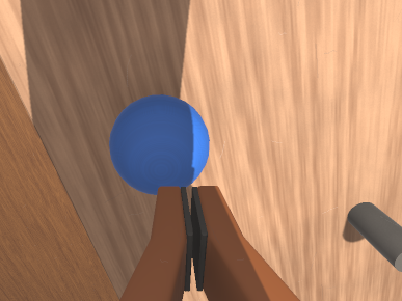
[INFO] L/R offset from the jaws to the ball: Left 10mm
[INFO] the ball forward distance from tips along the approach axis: 31mm
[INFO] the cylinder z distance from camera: 173mm
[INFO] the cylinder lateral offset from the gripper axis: Right 149mm
